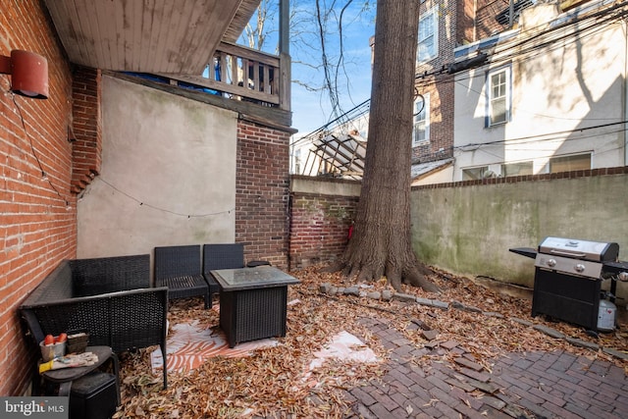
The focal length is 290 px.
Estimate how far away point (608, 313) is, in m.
3.164
